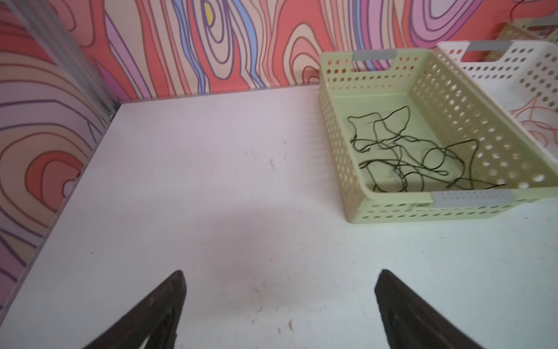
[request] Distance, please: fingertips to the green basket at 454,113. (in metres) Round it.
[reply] 0.38 metres.
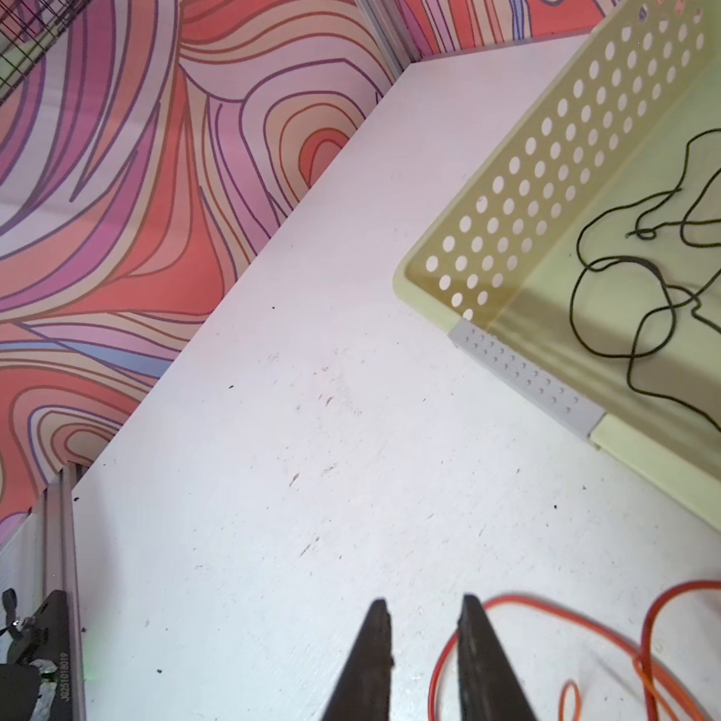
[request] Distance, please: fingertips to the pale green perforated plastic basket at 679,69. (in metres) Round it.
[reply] 0.36 metres.
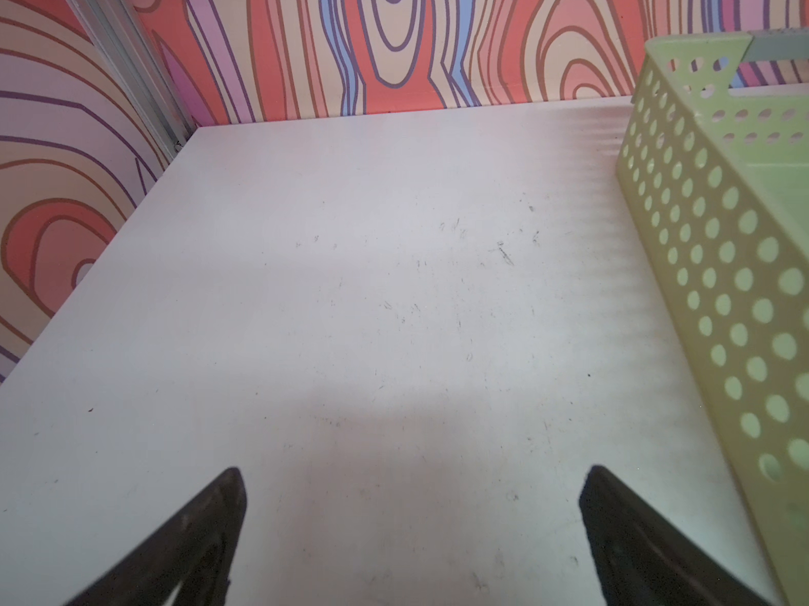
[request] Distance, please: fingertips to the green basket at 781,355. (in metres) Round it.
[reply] 0.15 metres.
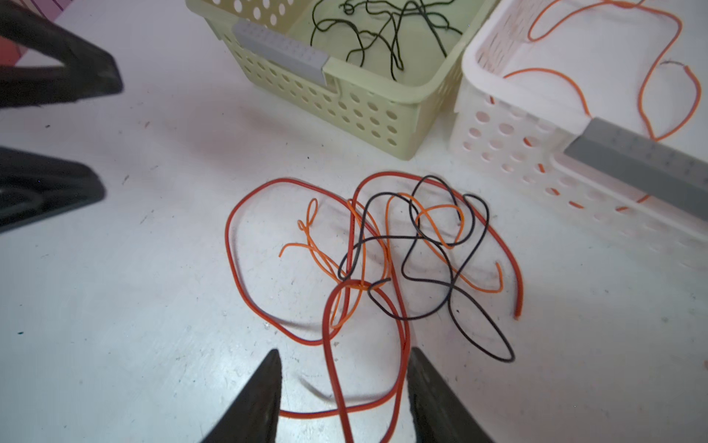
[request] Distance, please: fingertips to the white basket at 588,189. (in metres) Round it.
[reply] 0.16 metres.
